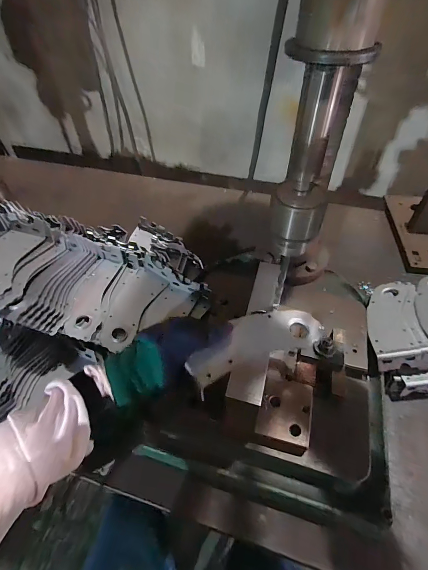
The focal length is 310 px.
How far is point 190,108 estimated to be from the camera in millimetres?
1217

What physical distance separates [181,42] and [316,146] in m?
1.130

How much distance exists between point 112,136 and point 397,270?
4.026 feet

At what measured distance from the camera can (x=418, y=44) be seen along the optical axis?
88.4 centimetres

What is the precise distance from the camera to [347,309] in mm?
578

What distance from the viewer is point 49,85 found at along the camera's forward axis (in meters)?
1.314

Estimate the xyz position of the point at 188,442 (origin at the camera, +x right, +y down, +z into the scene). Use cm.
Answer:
(-3.7, 23.2, 46.1)

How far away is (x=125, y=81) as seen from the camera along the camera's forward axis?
3.791 ft

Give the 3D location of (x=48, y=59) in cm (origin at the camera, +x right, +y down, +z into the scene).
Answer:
(-67.0, -91.6, 123.7)

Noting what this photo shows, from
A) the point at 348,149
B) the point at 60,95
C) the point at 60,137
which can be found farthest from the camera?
the point at 60,137

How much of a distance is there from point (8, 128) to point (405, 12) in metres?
1.681

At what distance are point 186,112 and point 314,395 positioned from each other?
1.190m

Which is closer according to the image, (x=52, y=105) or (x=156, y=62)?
(x=156, y=62)

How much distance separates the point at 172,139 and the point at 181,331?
1204mm

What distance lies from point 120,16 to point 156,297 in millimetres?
1094

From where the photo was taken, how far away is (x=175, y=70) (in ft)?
3.779

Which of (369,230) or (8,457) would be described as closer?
(8,457)

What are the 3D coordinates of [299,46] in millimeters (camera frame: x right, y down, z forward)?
(56, -157, 202)

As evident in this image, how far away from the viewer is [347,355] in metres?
0.502

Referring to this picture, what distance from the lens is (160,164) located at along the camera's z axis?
142.1 cm

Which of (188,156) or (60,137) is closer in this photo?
(188,156)

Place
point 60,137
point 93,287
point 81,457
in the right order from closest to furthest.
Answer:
point 81,457
point 93,287
point 60,137

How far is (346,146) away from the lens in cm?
112.9
